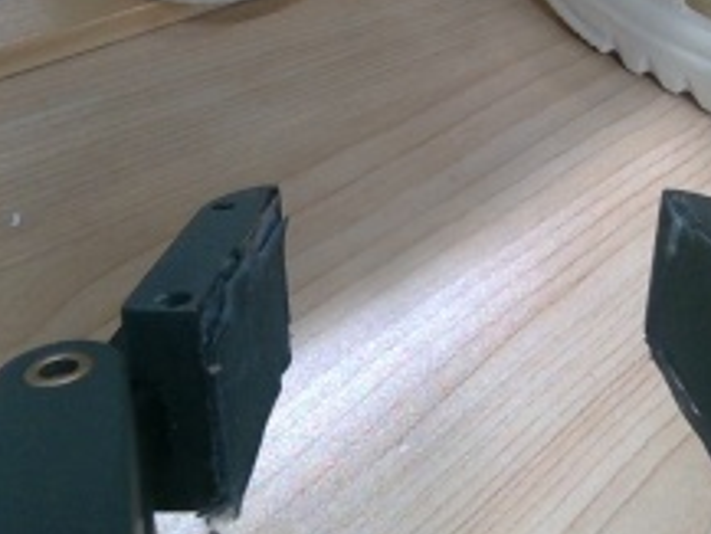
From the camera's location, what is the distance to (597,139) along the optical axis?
0.235m

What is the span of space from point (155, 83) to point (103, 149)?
29 mm

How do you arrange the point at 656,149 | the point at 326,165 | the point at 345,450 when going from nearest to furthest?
1. the point at 345,450
2. the point at 326,165
3. the point at 656,149

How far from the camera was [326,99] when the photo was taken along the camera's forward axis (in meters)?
0.222

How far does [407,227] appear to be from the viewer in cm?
20.1

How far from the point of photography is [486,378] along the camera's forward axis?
0.589ft

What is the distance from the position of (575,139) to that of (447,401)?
10.9cm

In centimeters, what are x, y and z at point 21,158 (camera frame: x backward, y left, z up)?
(-19.1, 8.5, 2.8)

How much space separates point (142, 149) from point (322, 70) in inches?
2.51

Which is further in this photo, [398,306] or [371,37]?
[371,37]

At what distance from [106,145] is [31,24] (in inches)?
1.71

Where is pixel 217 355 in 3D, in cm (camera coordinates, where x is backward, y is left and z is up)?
(-8.0, 1.5, -1.0)

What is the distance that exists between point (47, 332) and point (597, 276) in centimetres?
14.5

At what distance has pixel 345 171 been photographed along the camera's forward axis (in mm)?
208

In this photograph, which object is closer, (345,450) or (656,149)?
(345,450)

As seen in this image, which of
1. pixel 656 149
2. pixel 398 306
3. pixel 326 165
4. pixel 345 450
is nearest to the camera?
pixel 345 450

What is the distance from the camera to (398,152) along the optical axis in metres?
0.216

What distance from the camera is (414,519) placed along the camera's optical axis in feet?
0.519

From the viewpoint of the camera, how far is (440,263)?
0.644 feet

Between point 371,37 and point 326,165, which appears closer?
point 326,165

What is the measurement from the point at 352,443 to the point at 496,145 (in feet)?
0.359

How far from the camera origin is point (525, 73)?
0.809ft

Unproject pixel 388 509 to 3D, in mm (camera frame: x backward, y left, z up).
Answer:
(-158, -8, -54)
